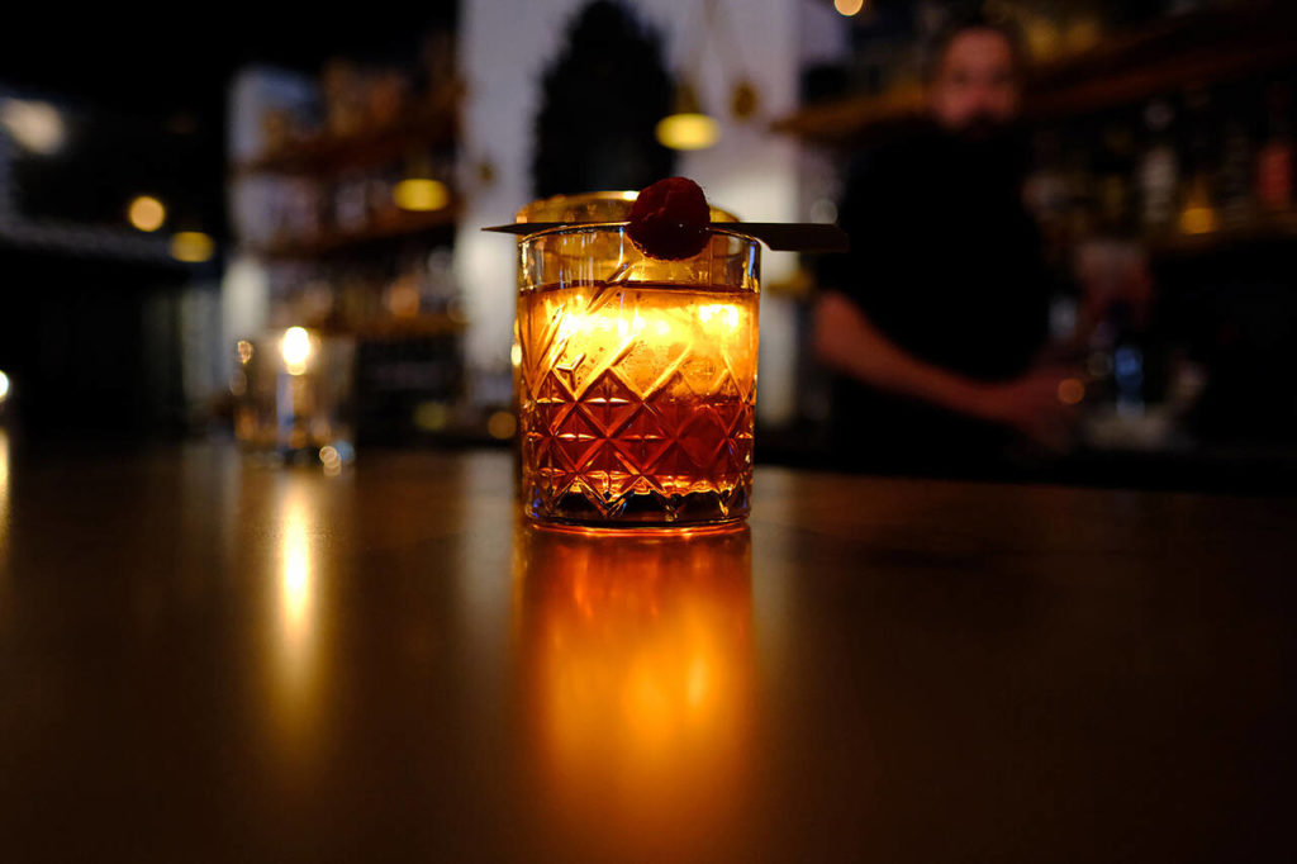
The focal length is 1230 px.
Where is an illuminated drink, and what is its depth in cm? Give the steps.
Position in the image: (636, 379)
Edges: (623, 200), (644, 525)
Span in pixels = sqrt((644 - 623)**2 + (525 - 200)**2) = 326 px
Real span ~ 11.2 cm
Distance = focal length * real span / span in pixels = 1230 * 11.2 / 326 = 42.3 cm
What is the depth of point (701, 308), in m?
0.423
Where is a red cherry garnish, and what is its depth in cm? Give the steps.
Position in the image: (670, 219)
Edges: (646, 255), (694, 183)
Span in pixels = sqrt((694 - 646)**2 + (255 - 183)**2) = 87 px
Real span ~ 2.8 cm
Distance = focal length * real span / span in pixels = 1230 * 2.8 / 87 = 39.6 cm
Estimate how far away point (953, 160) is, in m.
0.978
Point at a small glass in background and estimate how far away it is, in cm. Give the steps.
Position in the image: (295, 395)
Edges: (274, 332), (326, 471)
Span in pixels = sqrt((326 - 274)**2 + (471 - 332)**2) = 148 px
Real span ~ 8.0 cm
Distance = focal length * real span / span in pixels = 1230 * 8.0 / 148 = 66.5 cm
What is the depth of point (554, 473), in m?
0.425
